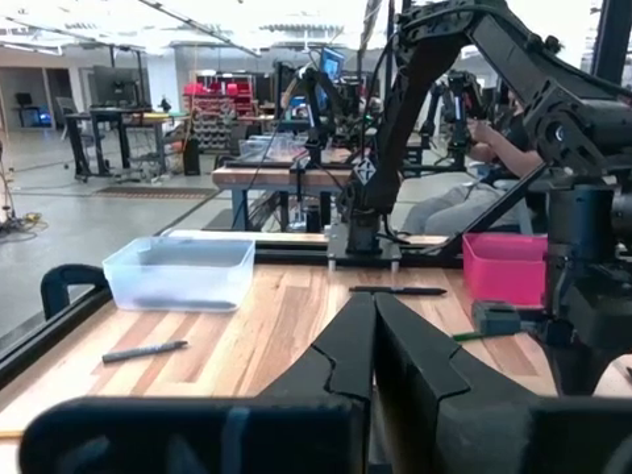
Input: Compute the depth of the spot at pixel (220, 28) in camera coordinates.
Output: approximately 431.2 cm
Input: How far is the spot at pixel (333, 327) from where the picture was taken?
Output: approximately 8.3 cm
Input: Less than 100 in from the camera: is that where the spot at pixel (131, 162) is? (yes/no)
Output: no
